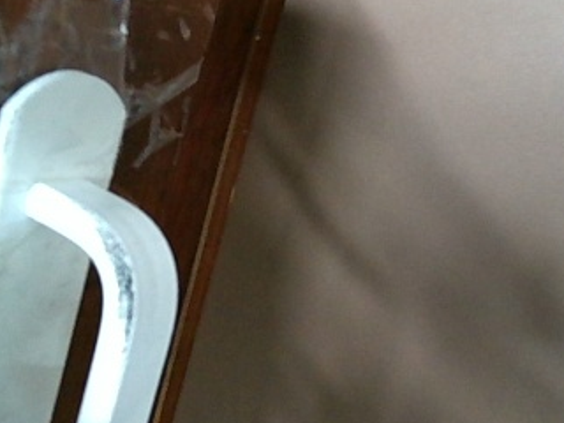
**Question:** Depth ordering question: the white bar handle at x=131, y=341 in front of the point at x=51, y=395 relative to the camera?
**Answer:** yes

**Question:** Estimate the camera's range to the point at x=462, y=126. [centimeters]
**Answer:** about 25.3 cm

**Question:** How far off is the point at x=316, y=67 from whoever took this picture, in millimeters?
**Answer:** about 281 mm

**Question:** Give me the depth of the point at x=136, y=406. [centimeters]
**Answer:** about 14.4 cm

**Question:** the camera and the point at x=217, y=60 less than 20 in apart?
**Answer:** yes

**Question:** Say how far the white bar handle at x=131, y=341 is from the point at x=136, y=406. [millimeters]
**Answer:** about 15 mm

